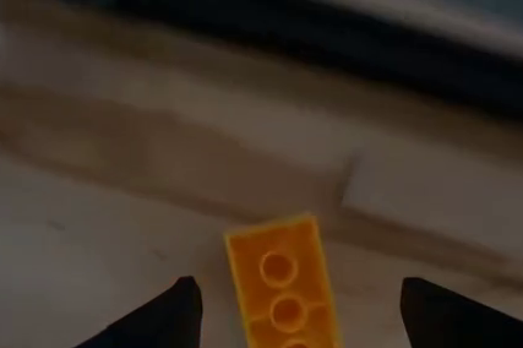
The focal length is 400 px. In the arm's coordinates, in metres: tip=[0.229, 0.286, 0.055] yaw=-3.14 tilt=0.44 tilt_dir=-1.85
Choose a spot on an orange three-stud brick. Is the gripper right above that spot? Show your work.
Orange three-stud brick: at (285, 311)
Where the gripper would land: (287, 285)
Offset right in the image ≈ 0.000 m
Offset up in the image ≈ -0.010 m
Image right, in the arm's axes = (cos(yaw), sin(yaw)) = (cos(-3.14), sin(-3.14)) = (-1.000, -0.002)
Image up, in the arm's axes = (-sin(yaw), cos(yaw)) = (0.002, -1.000)
Move = offset right × image right + offset up × image up = 0.000 × (-1.000, -0.002) + (-0.010) × (0.002, -1.000) = (0.000, 0.010) m
Target = tip + move = (0.229, 0.286) + (0.000, 0.010) = (0.229, 0.296) m
Distance to move = √(0.000² + 0.010²) = 0.010 m
Lined up (within 0.02 m)? 0.010 < 0.02, so yes
